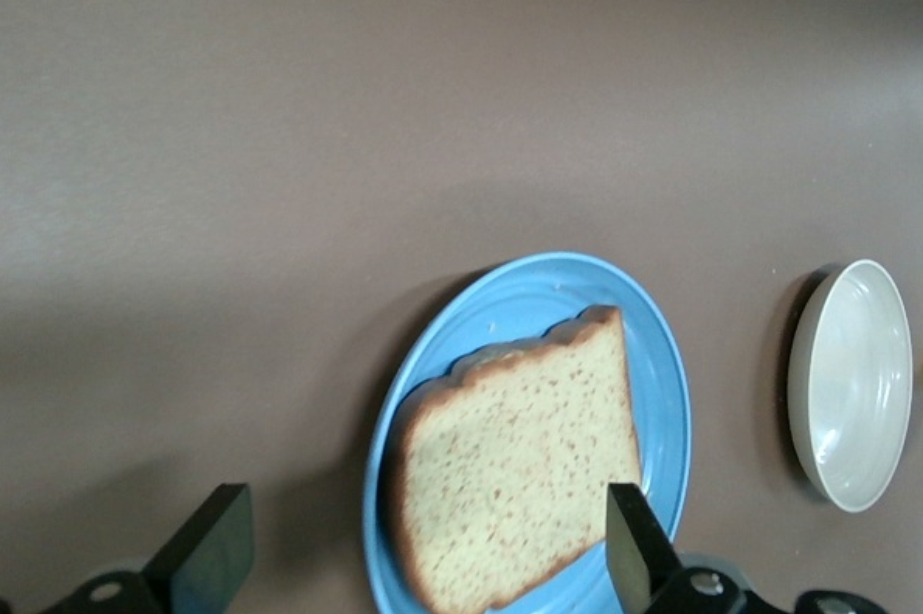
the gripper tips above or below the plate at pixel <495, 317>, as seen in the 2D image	below
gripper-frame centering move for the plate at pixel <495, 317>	right by 0.9 in, up by 1.2 in
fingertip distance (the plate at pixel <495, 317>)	4.9 in
